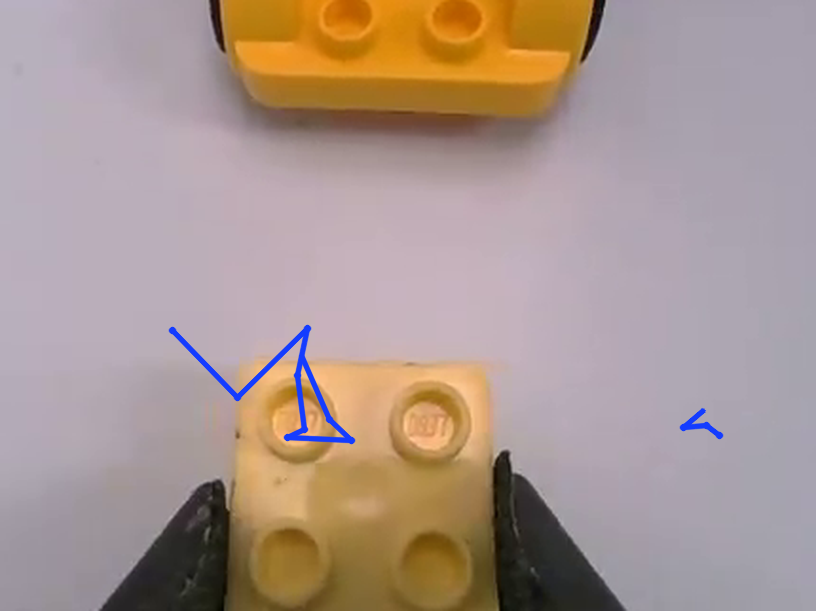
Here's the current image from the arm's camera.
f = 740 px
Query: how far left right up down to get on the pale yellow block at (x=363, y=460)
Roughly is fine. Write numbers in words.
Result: right three millimetres and up eleven millimetres
